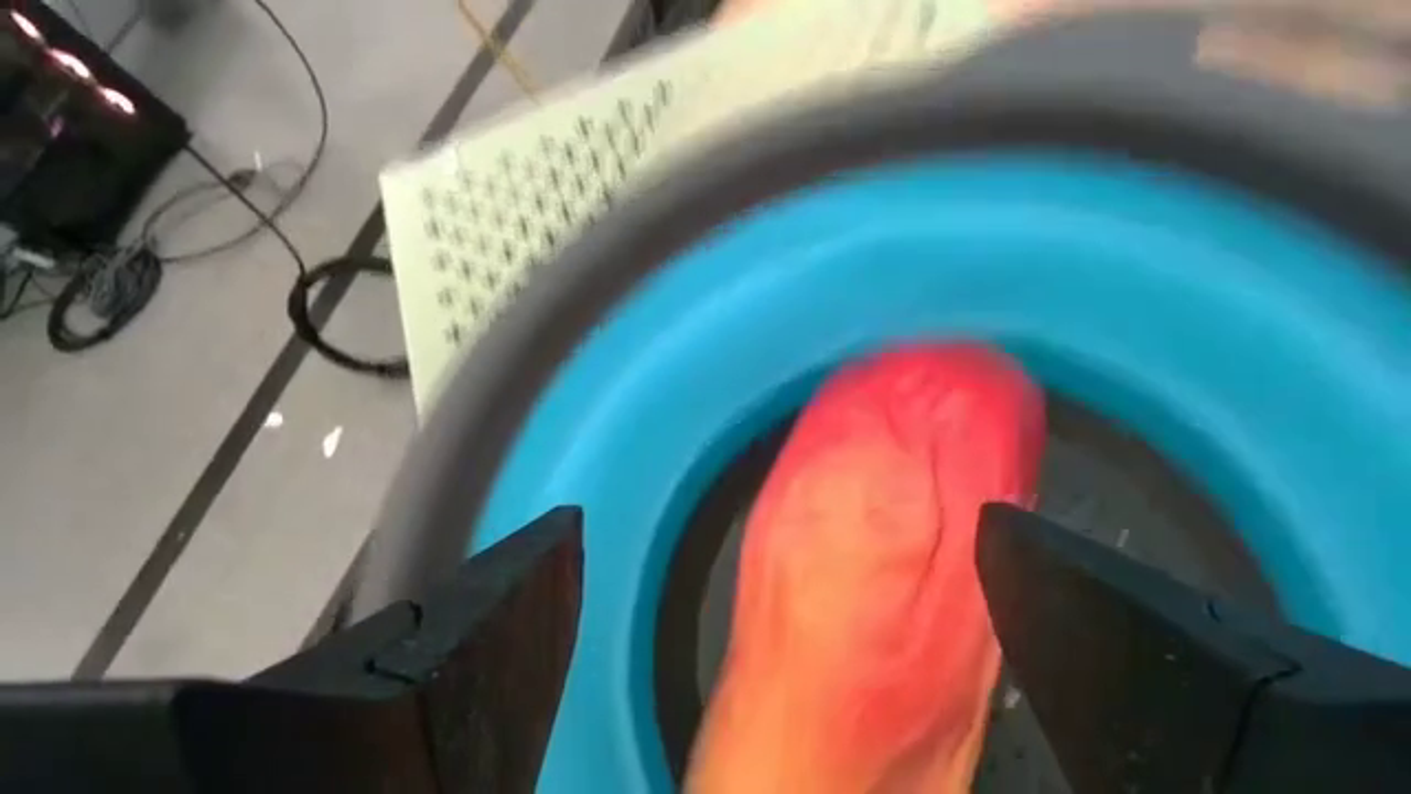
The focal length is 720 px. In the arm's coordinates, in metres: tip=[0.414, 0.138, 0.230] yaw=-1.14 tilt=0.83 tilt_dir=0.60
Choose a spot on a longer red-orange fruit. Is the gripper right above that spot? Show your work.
Longer red-orange fruit: pixel (880, 574)
Spot straight below the gripper: (792, 569)
Offset right in the picture ~ 0.016 m
Offset up in the picture ~ -0.002 m
Picture right, in the arm's axes = (cos(yaw), sin(yaw)) = (cos(-1.14), sin(-1.14)) = (0.418, -0.909)
Picture up, in the arm's axes = (-sin(yaw), cos(yaw)) = (0.909, 0.418)
Move = offset right * picture right + offset up * picture up = 0.016 * (0.418, -0.909) + (-0.002) * (0.909, 0.418) = (0.005, -0.015) m
New position = tip + move = (0.414, 0.138) + (0.005, -0.015) = (0.419, 0.123) m
Distance to move = sqrt(0.005**2 + (-0.015)**2) = 0.016 m
Lined up (within 0.02 m)? 0.016 < 0.02, so yes
